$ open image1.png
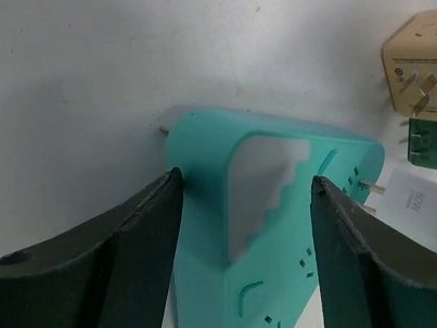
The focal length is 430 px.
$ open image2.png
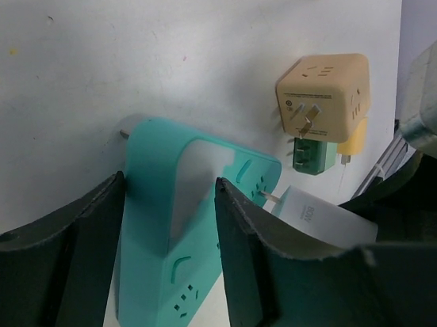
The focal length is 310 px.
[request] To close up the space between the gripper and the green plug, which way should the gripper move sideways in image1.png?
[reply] right
